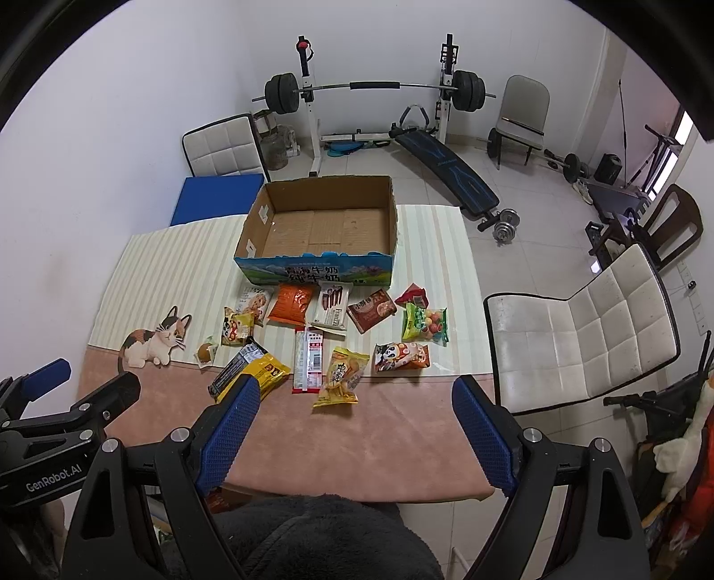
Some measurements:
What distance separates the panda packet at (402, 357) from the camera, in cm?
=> 47.0 cm
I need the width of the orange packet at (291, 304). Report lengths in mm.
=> 67 mm
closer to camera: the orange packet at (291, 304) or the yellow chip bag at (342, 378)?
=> the yellow chip bag
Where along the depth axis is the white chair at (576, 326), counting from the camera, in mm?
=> 770 mm
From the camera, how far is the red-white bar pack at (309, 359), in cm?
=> 52.1 cm
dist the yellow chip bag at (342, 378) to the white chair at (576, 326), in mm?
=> 891 mm
